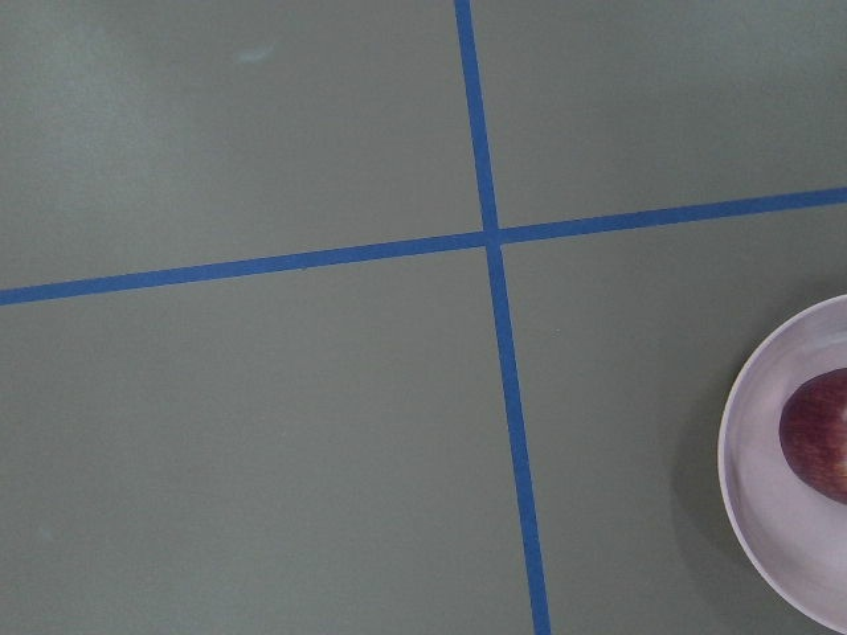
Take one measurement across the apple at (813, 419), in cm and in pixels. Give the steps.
Physical size ≈ 6.0 cm
Endpoints: (813, 379), (813, 487)
Size in pixels = 487 − 379 = 108 px
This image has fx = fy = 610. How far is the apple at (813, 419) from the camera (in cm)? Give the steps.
Depth = focal length × physical size / size in pixels = 610 × 6.0 / 108 = 33.9 cm
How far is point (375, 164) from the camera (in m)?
0.397
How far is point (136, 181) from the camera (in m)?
0.402
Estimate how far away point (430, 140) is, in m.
0.397
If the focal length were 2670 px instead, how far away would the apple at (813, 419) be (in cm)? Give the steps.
Depth = focal length × physical size / size in pixels = 2670 × 6.0 / 108 = 148.3 cm
